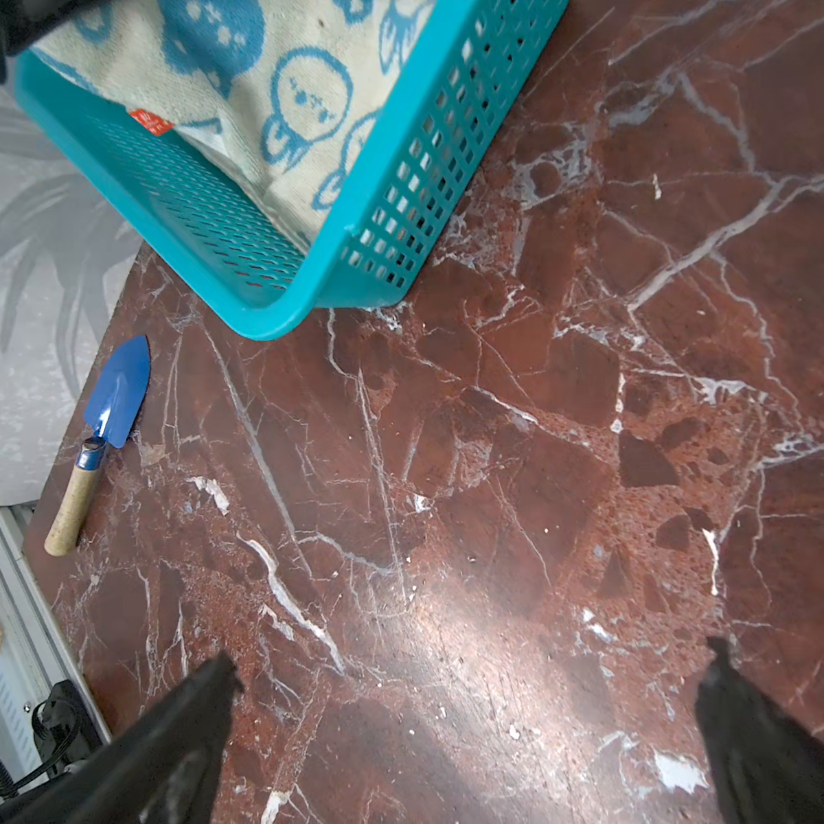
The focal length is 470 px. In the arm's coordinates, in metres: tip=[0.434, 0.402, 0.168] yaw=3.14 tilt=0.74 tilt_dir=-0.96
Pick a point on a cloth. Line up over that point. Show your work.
Cloth: pixel (271, 78)
Going straight down, the gripper lands at: (598, 554)
Gap right in the image ≈ -0.157 m
Gap up in the image ≈ 0.248 m
Image right, in the arm's axes = (cos(yaw), sin(yaw)) = (cos(3.14), sin(3.14)) = (-1.000, 0.002)
Image up, in the arm's axes = (-sin(yaw), cos(yaw)) = (-0.002, -1.000)
Move = gap right · image right + gap up · image up = -0.157 · (-1.000, 0.002) + 0.248 · (-0.002, -1.000) = (0.157, -0.248) m
Goal = tip + move = (0.434, 0.402) + (0.157, -0.248) = (0.591, 0.154) m
Length of the move = √(0.157² + (-0.248)²) = 0.294 m
Lined up before moving (within 0.02 m)? 0.294 ≥ 0.02, so no
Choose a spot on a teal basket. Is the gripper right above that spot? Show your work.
Teal basket: pixel (262, 284)
Going straight down, the gripper lands at: (598, 554)
Gap right in the image ≈ -0.139 m
Gap up in the image ≈ 0.126 m
Image right, in the arm's axes = (cos(yaw), sin(yaw)) = (cos(3.14), sin(3.14)) = (-1.000, 0.002)
Image up, in the arm's axes = (-sin(yaw), cos(yaw)) = (-0.002, -1.000)
Move = gap right · image right + gap up · image up = -0.139 · (-1.000, 0.002) + 0.126 · (-0.002, -1.000) = (0.139, -0.126) m
Goal = tip + move = (0.434, 0.402) + (0.139, -0.126) = (0.573, 0.276) m
Length of the move = √(0.139² + (-0.126)²) = 0.188 m
Lined up (within 0.02 m)? 0.188 ≥ 0.02, so no
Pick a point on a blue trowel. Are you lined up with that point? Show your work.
Blue trowel: pixel (125, 375)
Going straight down, the gripper lands at: (598, 554)
Gap right in the image ≈ -0.405 m
Gap up in the image ≈ 0.121 m
Image right, in the arm's axes = (cos(yaw), sin(yaw)) = (cos(3.14), sin(3.14)) = (-1.000, 0.002)
Image up, in the arm's axes = (-sin(yaw), cos(yaw)) = (-0.002, -1.000)
Move = gap right · image right + gap up · image up = -0.405 · (-1.000, 0.002) + 0.121 · (-0.002, -1.000) = (0.405, -0.122) m
Goal = tip + move = (0.434, 0.402) + (0.405, -0.122) = (0.839, 0.280) m
Length of the move = √(0.405² + (-0.122)²) = 0.423 m
Lined up (within 0.02 m)? 0.423 ≥ 0.02, so no
